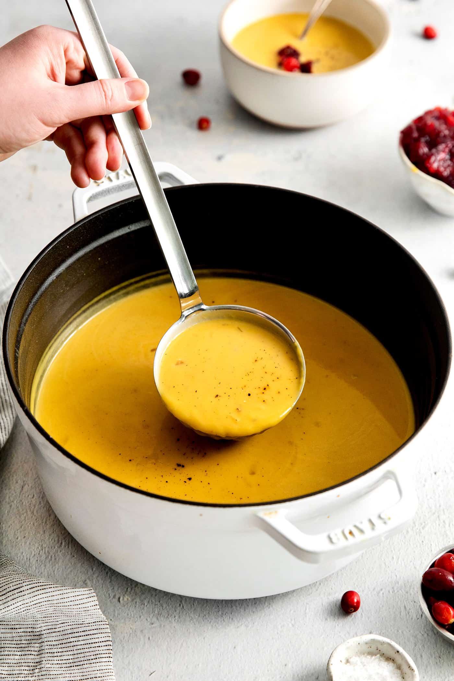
**How much jaw opening does the ladle bowl @ (x=224, y=314) require (centimetres)? Roughly is fine.**
9 cm

**the depth at the ladle bowl @ (x=224, y=314) (centimetres)? Roughly is fine.**
77 cm

**How far from the camera would you say the pot handle @ (x=346, y=533) is (centimetres)? Roughly is fine.**
58 cm

